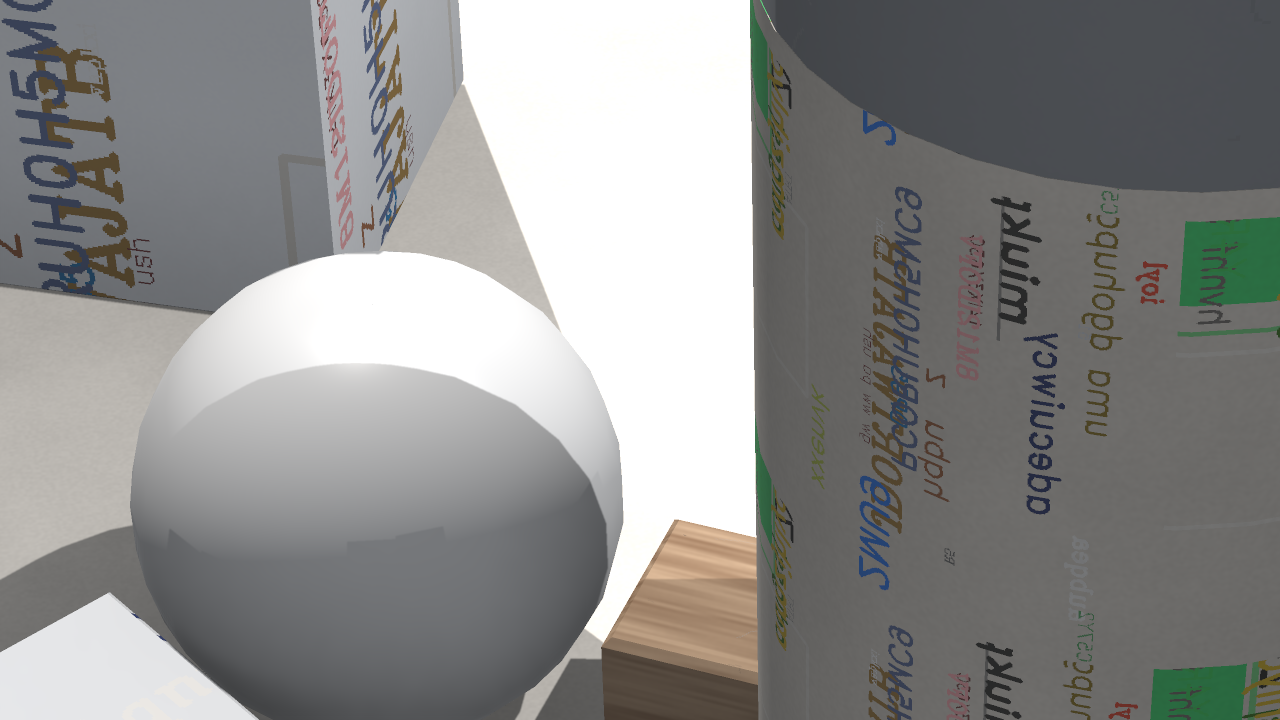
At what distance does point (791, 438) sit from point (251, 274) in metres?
0.199

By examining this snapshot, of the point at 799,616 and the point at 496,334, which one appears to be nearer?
the point at 799,616

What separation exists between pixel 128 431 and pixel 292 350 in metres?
0.097

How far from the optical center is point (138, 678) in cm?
52.8

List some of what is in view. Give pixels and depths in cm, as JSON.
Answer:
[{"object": "ball", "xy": [377, 492], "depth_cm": 51.5}]

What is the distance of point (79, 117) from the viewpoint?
61.7 cm

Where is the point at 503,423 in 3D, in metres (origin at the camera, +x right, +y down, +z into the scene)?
(-0.018, 0.008, 0.522)

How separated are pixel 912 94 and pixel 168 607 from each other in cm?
17.3

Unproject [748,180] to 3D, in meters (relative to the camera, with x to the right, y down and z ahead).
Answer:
(0.018, -0.029, 0.660)

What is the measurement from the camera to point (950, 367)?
41.5cm

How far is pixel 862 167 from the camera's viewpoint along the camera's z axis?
0.409 meters

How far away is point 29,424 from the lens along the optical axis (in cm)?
61.5

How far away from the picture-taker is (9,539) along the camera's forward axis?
0.594 meters

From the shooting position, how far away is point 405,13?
2.110ft

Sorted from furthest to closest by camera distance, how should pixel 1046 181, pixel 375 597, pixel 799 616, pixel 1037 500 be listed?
pixel 375 597, pixel 799 616, pixel 1037 500, pixel 1046 181

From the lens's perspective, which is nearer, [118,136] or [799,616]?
[799,616]

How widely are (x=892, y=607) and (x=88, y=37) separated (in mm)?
213

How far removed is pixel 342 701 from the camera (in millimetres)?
528
